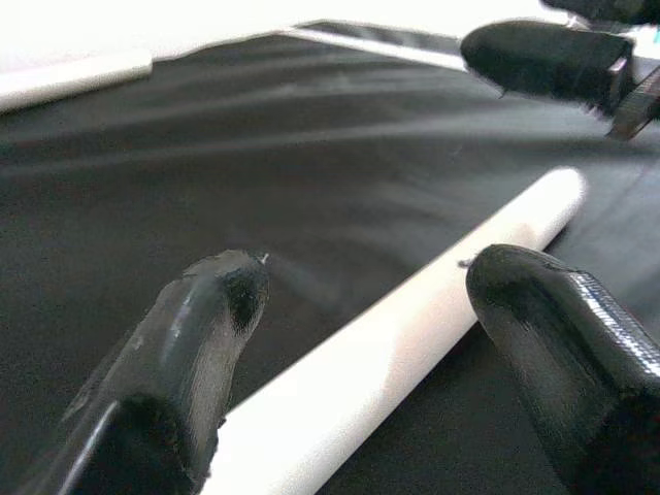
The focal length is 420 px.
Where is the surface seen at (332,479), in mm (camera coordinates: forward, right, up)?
(139, 0, -78)

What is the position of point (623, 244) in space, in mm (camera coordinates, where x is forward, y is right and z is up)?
(242, 169, 1)

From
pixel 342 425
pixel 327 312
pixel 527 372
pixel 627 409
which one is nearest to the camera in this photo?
pixel 627 409

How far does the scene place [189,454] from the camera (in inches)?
2.46

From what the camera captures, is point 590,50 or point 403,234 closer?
point 590,50

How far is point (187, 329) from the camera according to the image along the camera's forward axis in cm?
6.4

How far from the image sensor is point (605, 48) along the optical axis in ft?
0.467

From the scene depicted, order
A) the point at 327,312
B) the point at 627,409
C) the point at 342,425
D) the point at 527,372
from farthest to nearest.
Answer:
the point at 327,312 > the point at 342,425 > the point at 527,372 > the point at 627,409

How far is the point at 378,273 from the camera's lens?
8.80 inches

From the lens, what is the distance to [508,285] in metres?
0.084

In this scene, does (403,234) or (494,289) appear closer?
(494,289)

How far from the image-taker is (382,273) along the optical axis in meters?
0.223

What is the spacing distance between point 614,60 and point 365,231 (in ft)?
0.487

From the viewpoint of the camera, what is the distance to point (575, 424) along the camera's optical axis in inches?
2.58

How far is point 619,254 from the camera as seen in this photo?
0.235m

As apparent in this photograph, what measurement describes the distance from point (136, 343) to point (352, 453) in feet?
0.352

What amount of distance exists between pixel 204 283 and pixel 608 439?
0.068 metres

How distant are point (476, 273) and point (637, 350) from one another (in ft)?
0.140

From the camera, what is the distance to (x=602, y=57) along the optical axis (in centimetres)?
14.2

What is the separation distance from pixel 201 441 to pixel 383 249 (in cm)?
18.4

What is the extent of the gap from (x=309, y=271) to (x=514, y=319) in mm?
152

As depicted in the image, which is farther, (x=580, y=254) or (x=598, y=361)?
(x=580, y=254)

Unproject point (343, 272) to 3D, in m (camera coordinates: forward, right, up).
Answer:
(0.225, 0.006, -0.014)
